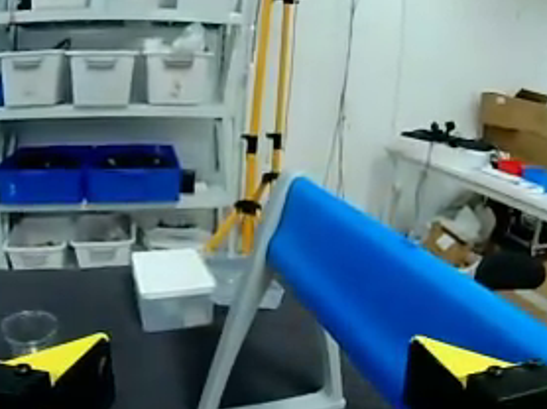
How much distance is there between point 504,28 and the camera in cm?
291.7

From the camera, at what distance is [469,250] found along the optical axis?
7.090ft

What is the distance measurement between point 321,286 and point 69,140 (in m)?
2.220

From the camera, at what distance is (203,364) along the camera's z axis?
484 millimetres

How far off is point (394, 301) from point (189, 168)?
2.248 m

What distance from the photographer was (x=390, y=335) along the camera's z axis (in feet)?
0.599

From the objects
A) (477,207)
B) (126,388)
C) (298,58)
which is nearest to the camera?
(126,388)

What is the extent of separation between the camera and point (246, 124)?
6.957 ft

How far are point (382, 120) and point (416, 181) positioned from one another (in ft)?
1.662

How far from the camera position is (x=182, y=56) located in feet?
5.233

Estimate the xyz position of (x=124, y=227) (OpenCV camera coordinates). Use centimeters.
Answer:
(-78.2, 12.1, 209.3)

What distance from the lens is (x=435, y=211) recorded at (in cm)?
308.6

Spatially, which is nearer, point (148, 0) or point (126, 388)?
point (126, 388)

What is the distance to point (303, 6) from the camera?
2.307 m

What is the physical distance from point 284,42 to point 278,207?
178.9 cm

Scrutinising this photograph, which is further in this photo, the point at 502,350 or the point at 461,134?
the point at 461,134

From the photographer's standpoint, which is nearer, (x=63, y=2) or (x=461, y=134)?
(x=63, y=2)

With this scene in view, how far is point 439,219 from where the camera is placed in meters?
2.905

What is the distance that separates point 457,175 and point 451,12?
5.113ft

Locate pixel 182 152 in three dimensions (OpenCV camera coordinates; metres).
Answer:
(-0.521, -0.297, 2.319)

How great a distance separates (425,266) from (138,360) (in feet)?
1.362

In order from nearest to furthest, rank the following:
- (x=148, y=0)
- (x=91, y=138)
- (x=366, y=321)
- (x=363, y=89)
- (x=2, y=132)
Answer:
(x=366, y=321) → (x=148, y=0) → (x=2, y=132) → (x=91, y=138) → (x=363, y=89)

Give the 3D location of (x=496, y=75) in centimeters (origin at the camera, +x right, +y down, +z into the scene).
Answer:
(188.3, -107.0, 301.1)
